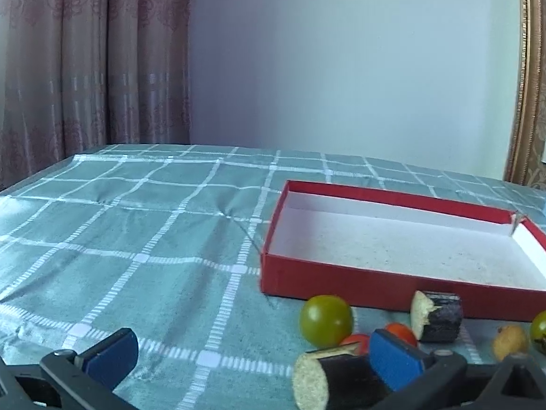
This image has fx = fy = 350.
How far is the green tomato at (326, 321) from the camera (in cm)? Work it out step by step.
Actual size ≈ 3.4 cm
Edges: (299, 325), (353, 318)
Size in the image = √((353 − 299)² + (325 − 318)²) = 54 px
Depth = focal length × actual size / size in the image = 350 × 3.4 / 54 = 22.0 cm
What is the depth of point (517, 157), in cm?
84.8
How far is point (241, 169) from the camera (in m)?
0.552
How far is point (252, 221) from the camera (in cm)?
38.1
